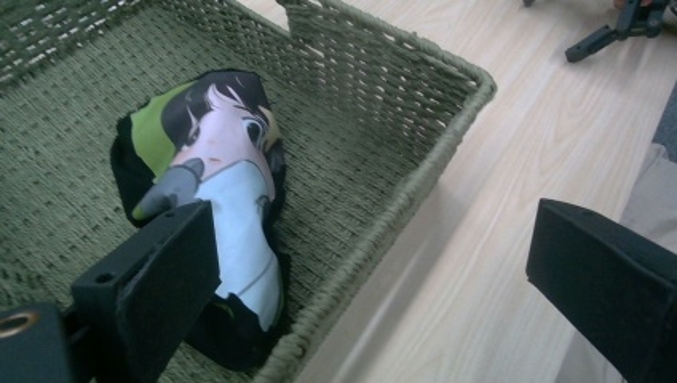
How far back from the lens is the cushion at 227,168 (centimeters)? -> 19.6 cm from the camera.
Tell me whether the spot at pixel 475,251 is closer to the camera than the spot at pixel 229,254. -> No.
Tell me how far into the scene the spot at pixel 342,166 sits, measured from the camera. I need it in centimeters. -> Depth: 29.6 cm.
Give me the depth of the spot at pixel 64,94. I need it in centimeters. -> I'd estimate 32.2 cm.
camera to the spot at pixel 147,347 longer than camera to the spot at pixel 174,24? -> No.
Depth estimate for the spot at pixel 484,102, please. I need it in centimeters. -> It's roughly 18.3 cm from the lens.
